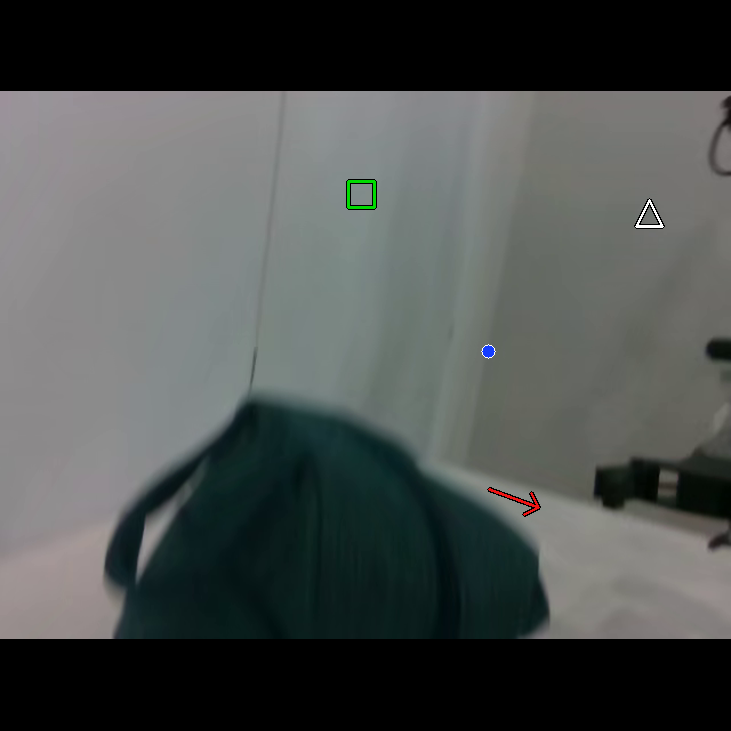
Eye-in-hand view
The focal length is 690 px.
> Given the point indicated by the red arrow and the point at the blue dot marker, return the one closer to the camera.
the point indicated by the red arrow
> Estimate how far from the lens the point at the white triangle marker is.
150.1 centimeters
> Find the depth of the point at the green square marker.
89.8 centimeters
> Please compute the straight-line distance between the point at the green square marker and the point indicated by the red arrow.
44.7 centimeters
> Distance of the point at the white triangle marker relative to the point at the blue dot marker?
44.7 centimeters
